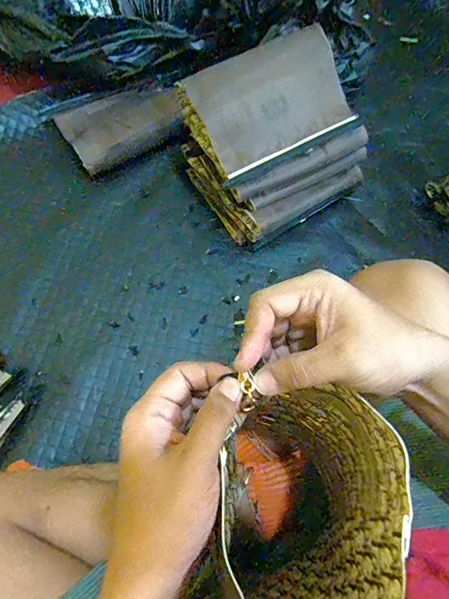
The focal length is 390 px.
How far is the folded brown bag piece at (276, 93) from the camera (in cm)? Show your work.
Edge pixels: (192, 135), (336, 71)
Real size ≈ 23.5 cm
Size in pixels = √((336 - 192)² + (135 - 71)²) = 158 px
Distance from the camera = focal length · real size / size in pixels = 390 · 23.5 / 158 = 58.0 cm
